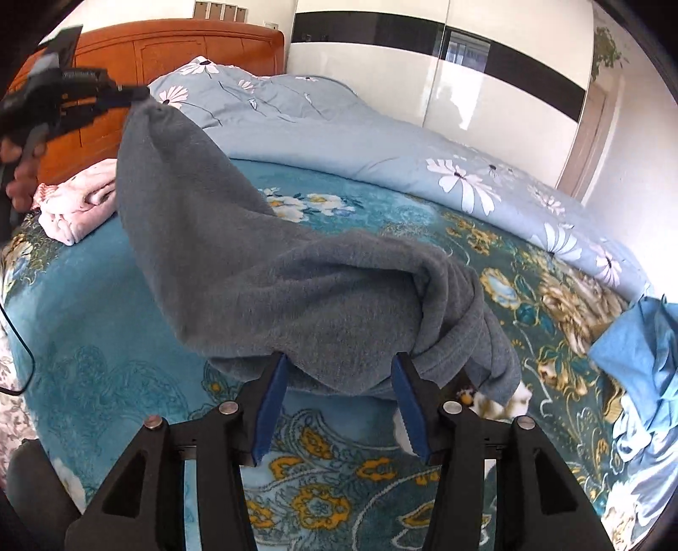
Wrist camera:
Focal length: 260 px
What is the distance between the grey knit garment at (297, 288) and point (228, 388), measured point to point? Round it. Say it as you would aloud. five inches
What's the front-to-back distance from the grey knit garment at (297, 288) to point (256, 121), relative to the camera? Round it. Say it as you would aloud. twenty-three inches
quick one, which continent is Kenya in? Kenya is in Africa.
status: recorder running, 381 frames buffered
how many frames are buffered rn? There are 381 frames buffered.
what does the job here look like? Handling a cloth item, possibly folding it
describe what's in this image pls A grey piece of fabric is held up at one corner by a black gripper over a bed with a teal floral cover, with a light blue flowered quilt, a wooden headboard and a white wardrobe behind it.
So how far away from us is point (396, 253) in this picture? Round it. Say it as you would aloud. five inches
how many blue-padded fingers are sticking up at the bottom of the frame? Two fingers
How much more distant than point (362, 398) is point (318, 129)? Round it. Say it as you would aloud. nineteen inches
